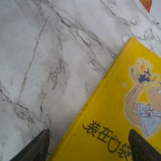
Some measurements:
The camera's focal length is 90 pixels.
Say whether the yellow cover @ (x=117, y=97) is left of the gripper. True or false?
False.
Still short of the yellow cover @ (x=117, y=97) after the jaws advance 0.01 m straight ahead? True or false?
True.
